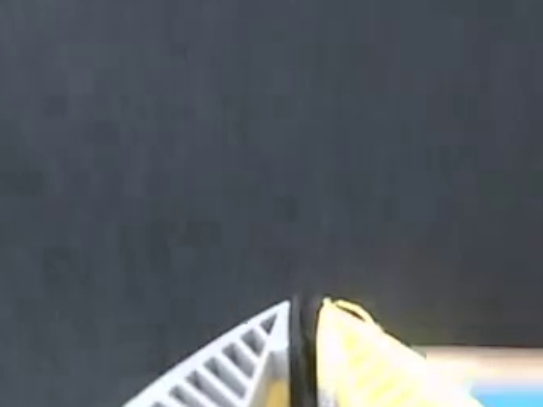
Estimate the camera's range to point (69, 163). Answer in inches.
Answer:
9.9 in
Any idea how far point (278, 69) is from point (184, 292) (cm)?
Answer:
8.7 cm
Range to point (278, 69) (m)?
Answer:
0.263 m
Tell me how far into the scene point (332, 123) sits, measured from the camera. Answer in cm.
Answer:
25.8 cm
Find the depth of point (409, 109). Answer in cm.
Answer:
26.0 cm
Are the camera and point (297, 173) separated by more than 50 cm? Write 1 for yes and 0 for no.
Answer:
0
